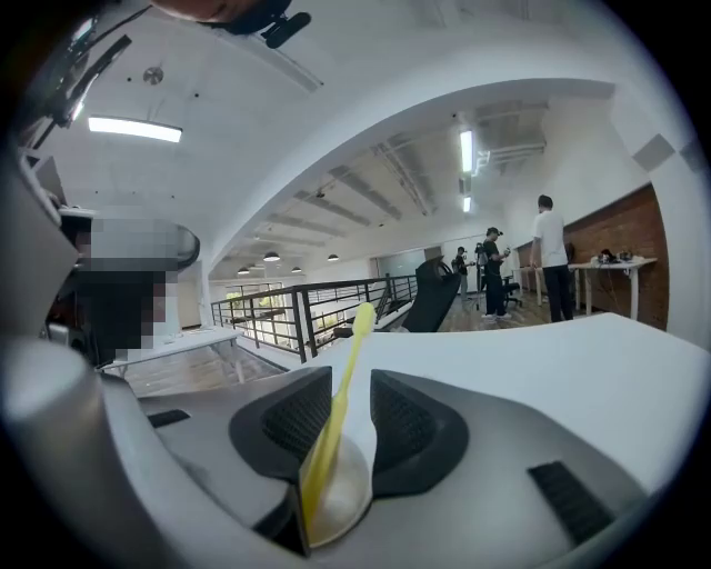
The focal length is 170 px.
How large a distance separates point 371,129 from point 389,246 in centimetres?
484.2

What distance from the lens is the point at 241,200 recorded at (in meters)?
2.387

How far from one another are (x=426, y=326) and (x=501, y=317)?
2.702 m

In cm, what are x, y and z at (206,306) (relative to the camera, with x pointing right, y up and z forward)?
(-451.6, -67.6, 405.7)

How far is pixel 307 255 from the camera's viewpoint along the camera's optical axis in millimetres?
5905

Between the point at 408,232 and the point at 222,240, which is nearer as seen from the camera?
the point at 222,240

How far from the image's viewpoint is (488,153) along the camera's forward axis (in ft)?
6.074

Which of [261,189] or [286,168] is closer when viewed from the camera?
[286,168]

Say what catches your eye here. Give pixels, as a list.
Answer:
- slim yellow plastic toothbrush (339, 400)
- black metal railing (300, 306)

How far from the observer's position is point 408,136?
2.251 m

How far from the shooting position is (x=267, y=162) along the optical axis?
1876 millimetres

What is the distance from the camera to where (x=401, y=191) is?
431.8cm

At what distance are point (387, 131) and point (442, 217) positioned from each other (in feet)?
15.154

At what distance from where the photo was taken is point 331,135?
122.6cm

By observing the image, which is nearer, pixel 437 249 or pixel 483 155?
pixel 483 155

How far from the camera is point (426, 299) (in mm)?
996

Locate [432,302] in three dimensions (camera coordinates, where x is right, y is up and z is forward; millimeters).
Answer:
(434, -107, 885)

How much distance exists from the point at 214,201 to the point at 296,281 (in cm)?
347.1
